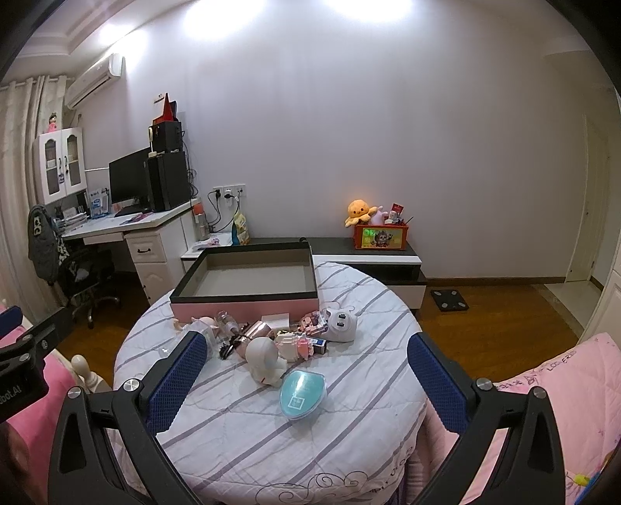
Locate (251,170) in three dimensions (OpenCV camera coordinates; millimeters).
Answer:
(-363, -642, 1487)

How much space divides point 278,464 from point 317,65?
1.770 metres

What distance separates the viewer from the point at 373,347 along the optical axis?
354 millimetres

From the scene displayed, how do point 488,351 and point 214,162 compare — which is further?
point 214,162

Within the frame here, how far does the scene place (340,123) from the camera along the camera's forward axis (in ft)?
4.291

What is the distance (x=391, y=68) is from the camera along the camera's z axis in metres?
1.084

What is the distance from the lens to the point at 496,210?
1.417 meters

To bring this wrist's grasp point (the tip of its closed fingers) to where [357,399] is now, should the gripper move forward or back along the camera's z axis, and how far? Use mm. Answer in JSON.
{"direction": "forward", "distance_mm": 141}

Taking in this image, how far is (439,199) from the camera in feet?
4.784

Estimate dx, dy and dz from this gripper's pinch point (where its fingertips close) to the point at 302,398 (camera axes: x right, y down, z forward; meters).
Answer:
(-0.005, 0.117, 0.118)

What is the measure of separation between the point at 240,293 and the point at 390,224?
3.772 feet

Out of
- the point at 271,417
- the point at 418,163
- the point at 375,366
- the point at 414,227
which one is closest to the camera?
the point at 271,417

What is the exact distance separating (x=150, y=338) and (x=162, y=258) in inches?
40.67

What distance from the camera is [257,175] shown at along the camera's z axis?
1499mm

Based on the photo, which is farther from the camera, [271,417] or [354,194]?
[354,194]

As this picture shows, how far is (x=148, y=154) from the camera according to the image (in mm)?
1135

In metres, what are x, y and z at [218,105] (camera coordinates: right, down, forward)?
(-0.593, -1.095, 1.281)

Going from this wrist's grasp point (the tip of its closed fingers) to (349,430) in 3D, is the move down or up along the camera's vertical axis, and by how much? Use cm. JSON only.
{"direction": "down", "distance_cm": 15.6}

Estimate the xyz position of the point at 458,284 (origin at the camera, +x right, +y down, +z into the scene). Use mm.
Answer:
(1274, 152, 1712)

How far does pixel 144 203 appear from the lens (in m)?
1.490

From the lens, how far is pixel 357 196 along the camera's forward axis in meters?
1.515

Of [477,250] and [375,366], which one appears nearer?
[375,366]

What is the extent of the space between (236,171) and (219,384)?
1.492 m

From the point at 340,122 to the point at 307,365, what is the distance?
1448mm

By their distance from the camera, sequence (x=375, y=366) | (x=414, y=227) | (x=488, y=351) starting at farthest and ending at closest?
(x=414, y=227)
(x=488, y=351)
(x=375, y=366)

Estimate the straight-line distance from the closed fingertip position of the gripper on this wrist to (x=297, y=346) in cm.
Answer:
22.2

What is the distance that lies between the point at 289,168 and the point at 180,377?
154.7cm
